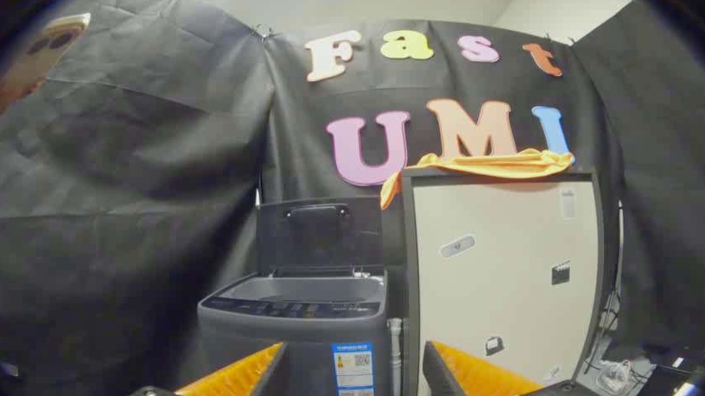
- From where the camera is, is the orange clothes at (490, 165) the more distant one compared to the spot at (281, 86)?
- No
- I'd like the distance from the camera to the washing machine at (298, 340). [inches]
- ~14.2 in
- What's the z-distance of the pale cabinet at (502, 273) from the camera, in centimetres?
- ~35.8 cm
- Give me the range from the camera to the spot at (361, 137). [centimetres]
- ~97.5 cm
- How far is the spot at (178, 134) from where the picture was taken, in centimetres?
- ~64.7 cm
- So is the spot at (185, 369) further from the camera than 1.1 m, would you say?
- No
